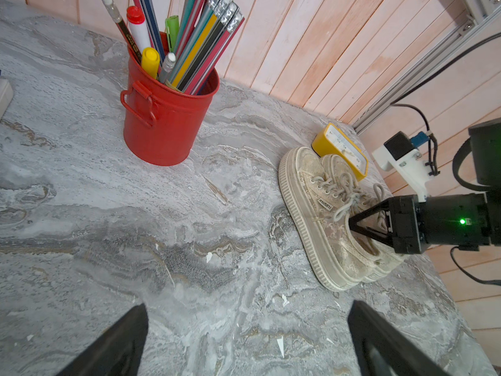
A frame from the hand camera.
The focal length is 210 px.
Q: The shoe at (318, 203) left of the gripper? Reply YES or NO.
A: NO
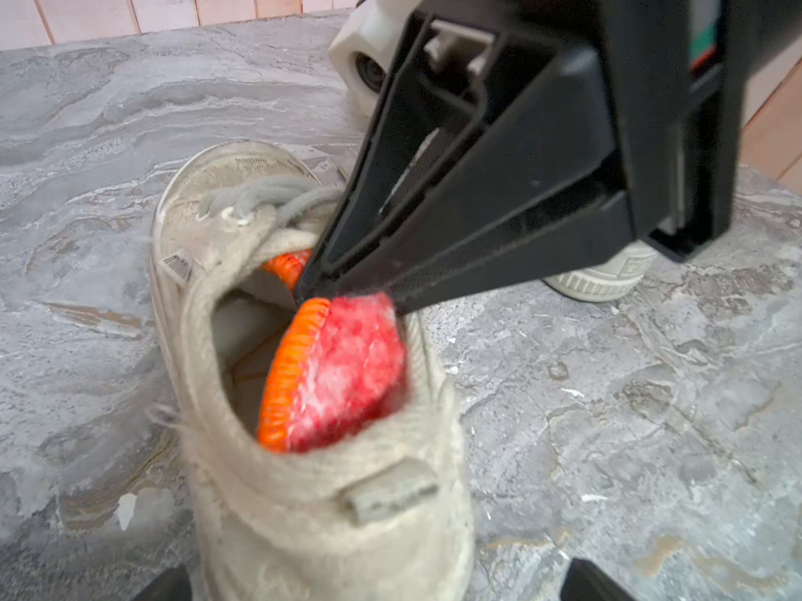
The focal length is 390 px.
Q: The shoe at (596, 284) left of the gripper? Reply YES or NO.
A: NO
